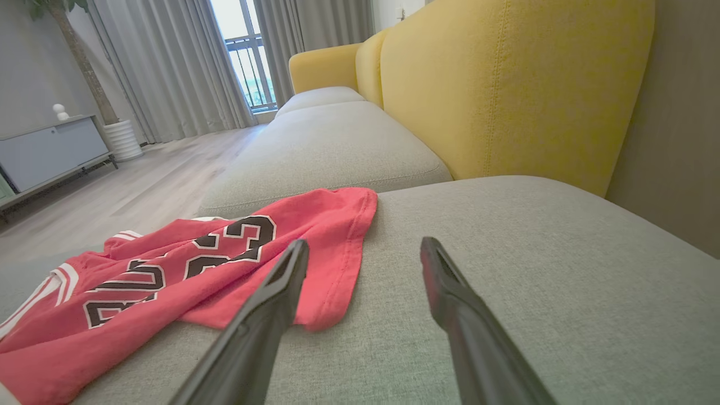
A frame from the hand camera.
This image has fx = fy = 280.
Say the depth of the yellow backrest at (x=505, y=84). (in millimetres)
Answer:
452 millimetres
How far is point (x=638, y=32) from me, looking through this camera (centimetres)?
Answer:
41 centimetres
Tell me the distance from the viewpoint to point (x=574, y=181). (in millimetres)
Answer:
538 millimetres
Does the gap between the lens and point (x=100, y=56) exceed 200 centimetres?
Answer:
yes
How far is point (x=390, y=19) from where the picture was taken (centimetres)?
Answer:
222 centimetres
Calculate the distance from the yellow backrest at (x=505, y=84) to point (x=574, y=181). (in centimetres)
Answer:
25 centimetres
